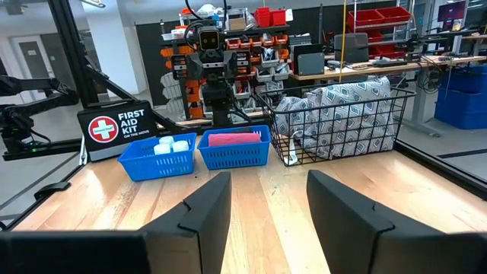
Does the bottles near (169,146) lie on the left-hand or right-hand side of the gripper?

Left.

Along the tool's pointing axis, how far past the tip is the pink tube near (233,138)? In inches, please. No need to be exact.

15 in.

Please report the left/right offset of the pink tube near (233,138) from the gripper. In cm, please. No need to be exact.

Left: 4 cm.

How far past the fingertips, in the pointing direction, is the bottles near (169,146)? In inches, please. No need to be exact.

15 in.

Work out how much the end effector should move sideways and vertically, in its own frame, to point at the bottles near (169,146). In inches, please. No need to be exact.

Left: 7 in, down: 6 in.

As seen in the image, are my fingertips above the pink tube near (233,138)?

No.

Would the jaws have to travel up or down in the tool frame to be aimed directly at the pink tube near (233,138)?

Down.

